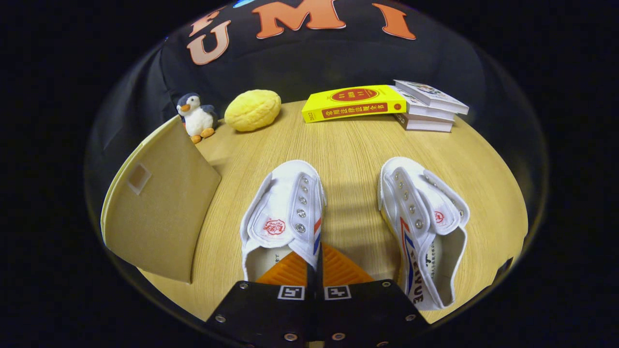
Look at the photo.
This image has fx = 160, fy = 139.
Query: How much greater is the camera distance to the spot at pixel (334,78) than to the wooden table at (347,145)? [metres] Just the number.
Result: 0.20
Query: How much greater is the camera distance to the spot at pixel (367,87) than to the spot at pixel (350,229)? [metres] Just the number.
Result: 0.23
Query: How much greater is the camera distance to the spot at pixel (400,233) than to the spot at pixel (422,234)? [metres] Just the number.
Result: 0.03
Query: depth from camera for the spot at pixel (299,107)
[metres] Just the number.
Result: 0.51
Query: How far off is the spot at pixel (425,223) from whoever took this picture? [metres] Just the number.
Result: 0.10
